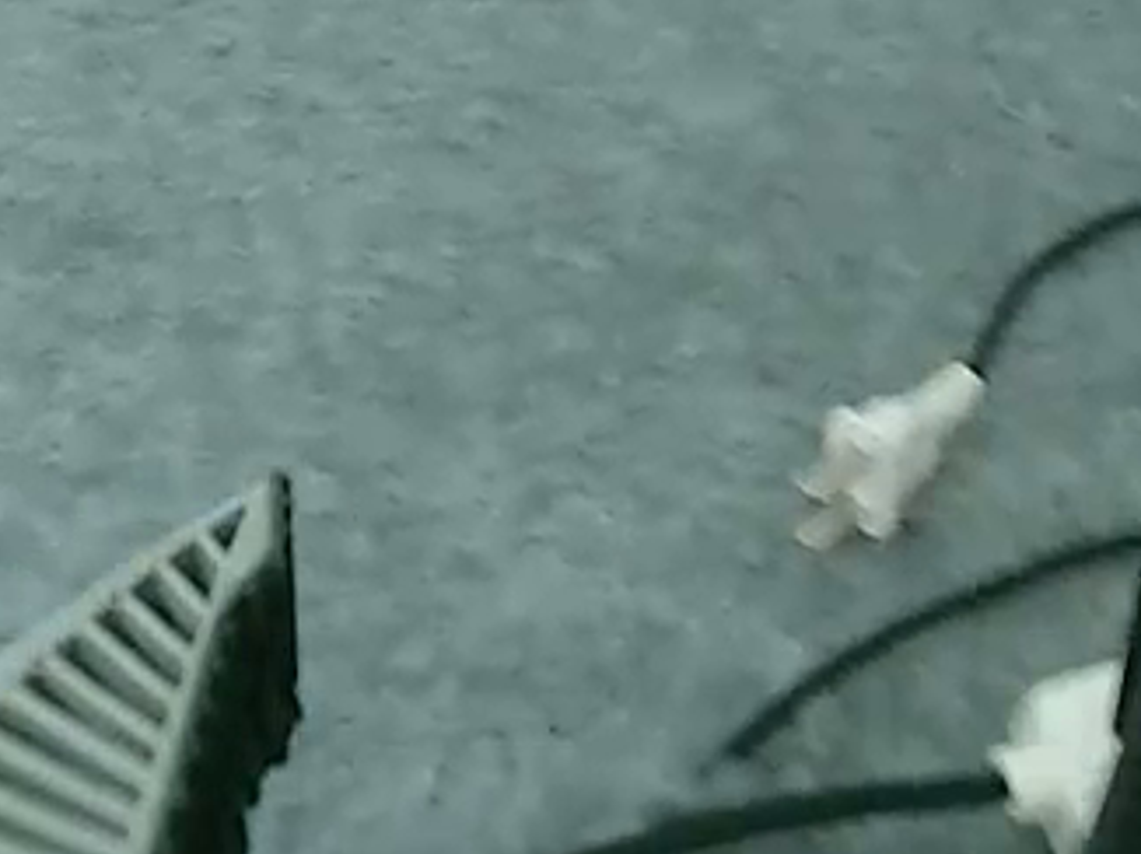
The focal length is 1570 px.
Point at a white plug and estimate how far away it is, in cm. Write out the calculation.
Position in the image: (880, 442)
Endpoints: (814, 547), (920, 382)
Apparent size = √((920 - 814)² + (547 - 382)²) = 196 px
True size ≈ 3.8 cm
Distance from the camera = focal length × true size / apparent size = 1570 × 3.8 / 196 = 30.4 cm
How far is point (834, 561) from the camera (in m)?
0.293
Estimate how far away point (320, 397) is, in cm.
31.5
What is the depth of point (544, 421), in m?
0.312
